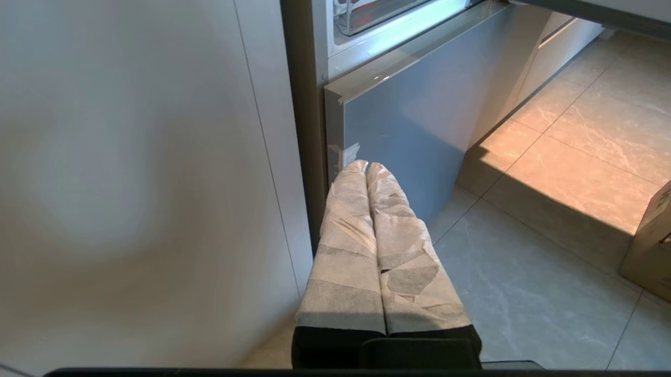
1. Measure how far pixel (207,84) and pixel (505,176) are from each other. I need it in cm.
Just about 141.4 centimeters.
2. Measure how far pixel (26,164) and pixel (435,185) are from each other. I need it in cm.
Just about 102.3 centimeters.
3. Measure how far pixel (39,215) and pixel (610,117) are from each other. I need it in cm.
Just about 229.9 centimeters.
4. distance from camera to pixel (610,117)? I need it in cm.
Looks like 178.8 centimeters.
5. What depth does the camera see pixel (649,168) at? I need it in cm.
Somewhere near 156.1 centimeters.
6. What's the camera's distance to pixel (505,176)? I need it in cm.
Roughly 151.8 centimeters from the viewpoint.
